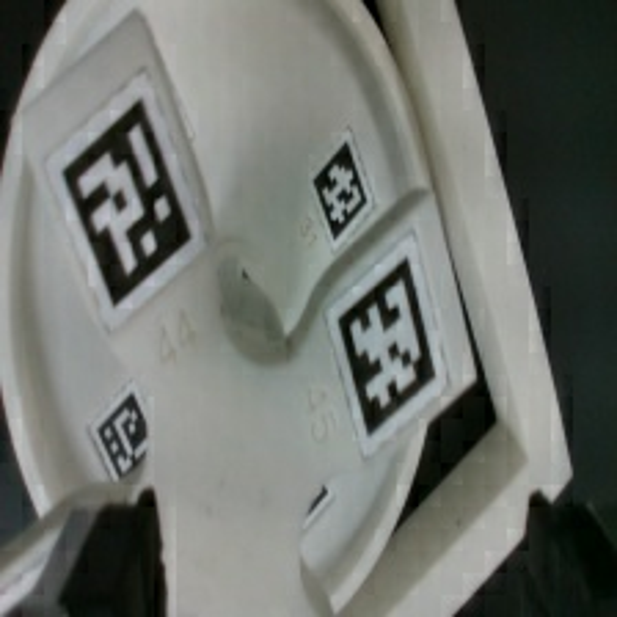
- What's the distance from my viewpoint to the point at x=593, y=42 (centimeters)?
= 22.5
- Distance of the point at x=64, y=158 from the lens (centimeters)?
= 9.0
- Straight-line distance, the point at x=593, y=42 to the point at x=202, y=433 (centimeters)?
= 23.0
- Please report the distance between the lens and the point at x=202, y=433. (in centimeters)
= 10.3
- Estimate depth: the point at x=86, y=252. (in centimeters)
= 9.3
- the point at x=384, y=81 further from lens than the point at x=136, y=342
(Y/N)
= Y
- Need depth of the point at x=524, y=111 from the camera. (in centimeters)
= 22.3
